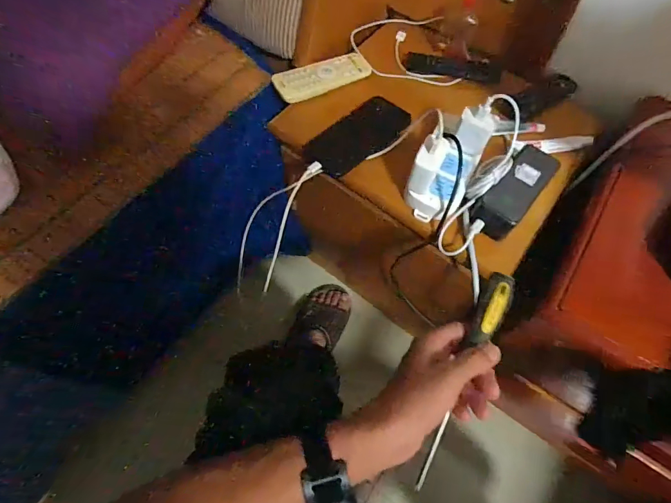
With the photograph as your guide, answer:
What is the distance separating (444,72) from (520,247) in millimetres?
332

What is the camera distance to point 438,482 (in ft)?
2.68

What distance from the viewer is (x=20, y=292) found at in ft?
1.44

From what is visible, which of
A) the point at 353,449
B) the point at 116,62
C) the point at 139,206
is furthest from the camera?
the point at 139,206

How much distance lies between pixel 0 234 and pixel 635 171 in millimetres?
774

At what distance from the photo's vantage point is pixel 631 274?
52.0 centimetres

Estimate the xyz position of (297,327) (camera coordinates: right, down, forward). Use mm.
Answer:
(-83, 163, 861)

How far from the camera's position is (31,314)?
1.474ft

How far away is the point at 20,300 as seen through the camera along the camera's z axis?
0.44 meters

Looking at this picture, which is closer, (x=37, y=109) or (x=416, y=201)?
(x=37, y=109)

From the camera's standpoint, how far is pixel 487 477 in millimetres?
807

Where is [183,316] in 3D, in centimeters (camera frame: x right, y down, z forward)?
(-24.4, 10.4, 64.2)

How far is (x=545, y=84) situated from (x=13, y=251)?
77.9cm

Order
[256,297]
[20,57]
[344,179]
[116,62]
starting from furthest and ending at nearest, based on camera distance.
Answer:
[256,297]
[344,179]
[116,62]
[20,57]

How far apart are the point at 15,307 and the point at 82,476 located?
0.891ft

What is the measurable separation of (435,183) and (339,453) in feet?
1.18

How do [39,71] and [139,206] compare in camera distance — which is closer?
[39,71]

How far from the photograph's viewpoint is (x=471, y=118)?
52.1cm

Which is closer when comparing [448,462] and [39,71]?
[39,71]

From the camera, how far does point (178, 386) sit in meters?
0.67

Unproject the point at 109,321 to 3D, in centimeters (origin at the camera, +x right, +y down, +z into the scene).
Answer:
(-30.7, 9.5, 54.2)

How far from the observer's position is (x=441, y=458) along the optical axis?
0.83m

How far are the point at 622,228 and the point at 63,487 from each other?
2.665 feet
